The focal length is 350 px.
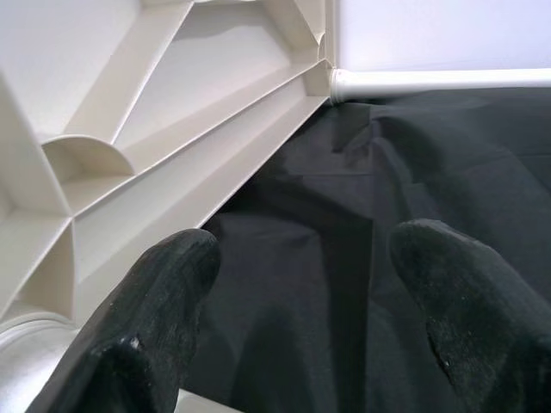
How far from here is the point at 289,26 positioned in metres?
0.37

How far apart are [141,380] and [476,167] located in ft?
0.85

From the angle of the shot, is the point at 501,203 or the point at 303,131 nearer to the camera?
the point at 501,203

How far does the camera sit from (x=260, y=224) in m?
0.23

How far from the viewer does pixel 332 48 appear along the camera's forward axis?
474 millimetres

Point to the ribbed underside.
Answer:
(129, 111)

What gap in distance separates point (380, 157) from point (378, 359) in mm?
192

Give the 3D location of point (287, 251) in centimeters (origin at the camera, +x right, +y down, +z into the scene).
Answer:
(0.7, 2.8, 20.0)

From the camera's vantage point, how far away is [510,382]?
58 mm

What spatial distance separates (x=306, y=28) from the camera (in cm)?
38.3

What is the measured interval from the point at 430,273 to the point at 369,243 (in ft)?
0.37

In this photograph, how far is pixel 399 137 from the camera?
32.0 cm

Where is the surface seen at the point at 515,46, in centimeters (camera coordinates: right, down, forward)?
(31.6, -20.5, 45.9)

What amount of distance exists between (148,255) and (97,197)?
0.08 meters

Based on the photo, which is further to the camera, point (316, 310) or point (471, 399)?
point (316, 310)

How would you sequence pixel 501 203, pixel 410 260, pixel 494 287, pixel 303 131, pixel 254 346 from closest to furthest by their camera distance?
1. pixel 494 287
2. pixel 410 260
3. pixel 254 346
4. pixel 501 203
5. pixel 303 131

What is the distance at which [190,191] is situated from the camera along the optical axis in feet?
0.79

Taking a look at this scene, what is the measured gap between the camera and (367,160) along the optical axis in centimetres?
29.1
